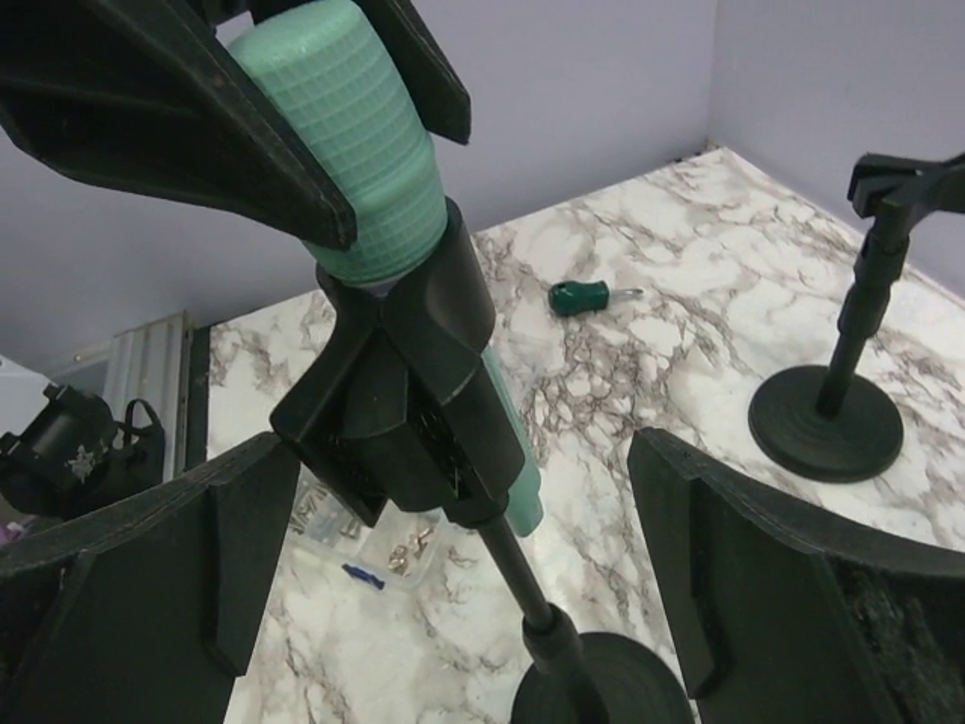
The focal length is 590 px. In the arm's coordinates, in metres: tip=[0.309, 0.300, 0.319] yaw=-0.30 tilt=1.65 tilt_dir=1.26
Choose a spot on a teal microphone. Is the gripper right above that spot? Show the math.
Teal microphone: at (317, 56)
Going straight down, the gripper lands at: (462, 443)
Gap right in the picture ~ -0.016 m
Gap up in the picture ~ 0.042 m
Picture right, in the arm's axes = (cos(yaw), sin(yaw)) = (cos(-0.30), sin(-0.30)) = (0.955, -0.296)
Picture up, in the arm's axes = (-sin(yaw), cos(yaw)) = (0.296, 0.955)
Move = gap right * picture right + gap up * picture up = -0.016 * (0.955, -0.296) + 0.042 * (0.296, 0.955) = (-0.003, 0.045) m
Target = tip + move = (0.309, 0.300) + (-0.003, 0.045) = (0.306, 0.345) m
Length of the move = sqrt((-0.003)**2 + 0.045**2) = 0.045 m
Lined up (within 0.02 m)? 0.045 >= 0.02, so no
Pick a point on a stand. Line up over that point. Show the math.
Stand: at (825, 423)
Going straight down, the gripper lands at: (462, 443)
Gap right in the picture ~ 0.229 m
Gap up in the picture ~ 0.196 m
Picture right, in the arm's axes = (cos(yaw), sin(yaw)) = (cos(-0.30), sin(-0.30)) = (0.955, -0.296)
Picture up, in the arm's axes = (-sin(yaw), cos(yaw)) = (0.296, 0.955)
Move = gap right * picture right + gap up * picture up = 0.229 * (0.955, -0.296) + 0.196 * (0.296, 0.955) = (0.277, 0.119) m
Target = tip + move = (0.309, 0.300) + (0.277, 0.119) = (0.586, 0.419) m
Length of the move = sqrt(0.277**2 + 0.119**2) = 0.301 m
Lined up before moving (within 0.02 m)? 0.301 >= 0.02, so no
